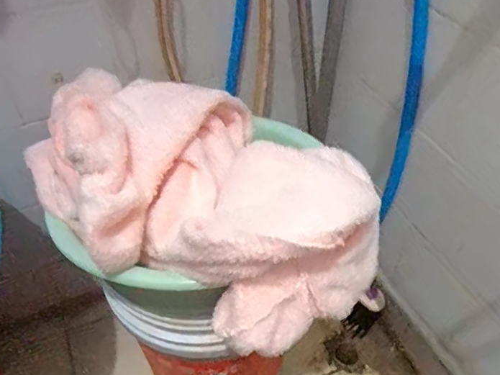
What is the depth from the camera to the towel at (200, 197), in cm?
48.8
